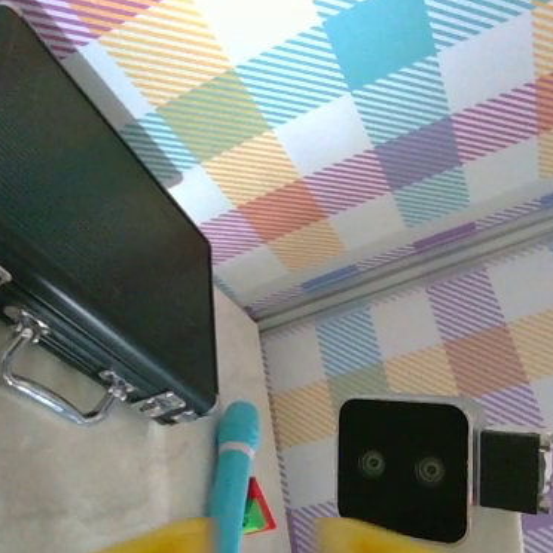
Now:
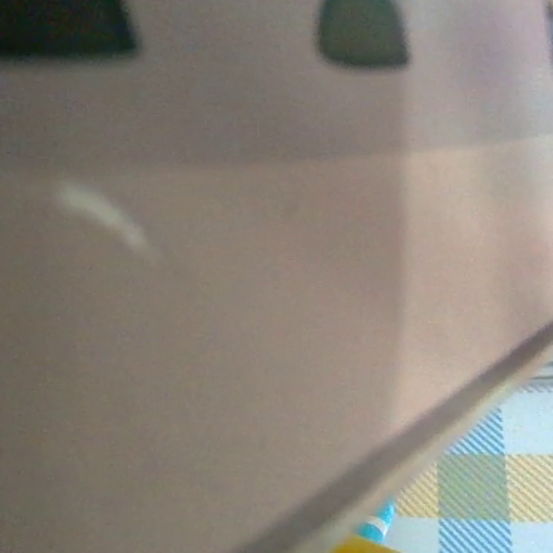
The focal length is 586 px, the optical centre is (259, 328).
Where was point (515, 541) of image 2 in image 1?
hidden
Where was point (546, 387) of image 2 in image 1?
[406, 291]
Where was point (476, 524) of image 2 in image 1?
hidden
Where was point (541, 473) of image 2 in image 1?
[415, 367]
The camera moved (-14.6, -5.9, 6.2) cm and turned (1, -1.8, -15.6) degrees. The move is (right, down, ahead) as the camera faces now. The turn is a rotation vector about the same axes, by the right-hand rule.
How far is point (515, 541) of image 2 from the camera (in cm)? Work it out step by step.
Same point in image 1: hidden, so can't triangulate
Depth: about 72.6 cm
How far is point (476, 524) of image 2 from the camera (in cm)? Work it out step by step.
Same point in image 1: hidden, so can't triangulate
Depth: about 74.9 cm
